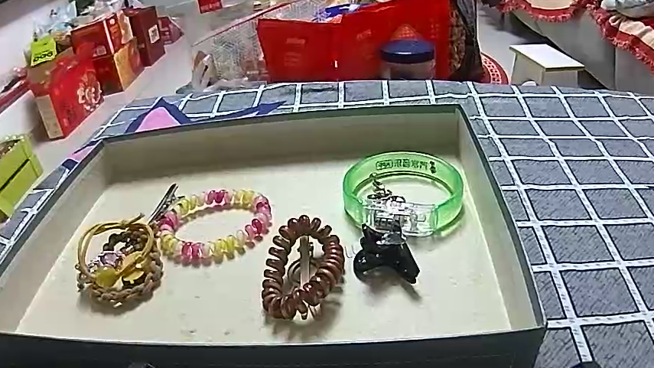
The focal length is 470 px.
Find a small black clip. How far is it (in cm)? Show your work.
Pixel: (380, 248)
Edge pixels: (360, 250), (413, 256)
Size in pixels = √((413 - 360)² + (256 - 250)²) = 53 px
Actual size ≈ 2.8 cm
Distance from the camera = focal length × actual size / size in pixels = 470 × 2.8 / 53 = 24.8 cm
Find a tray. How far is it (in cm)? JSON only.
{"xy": [393, 355], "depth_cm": 17.5}
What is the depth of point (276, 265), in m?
0.235
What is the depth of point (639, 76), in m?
1.197
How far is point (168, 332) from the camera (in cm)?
22.3
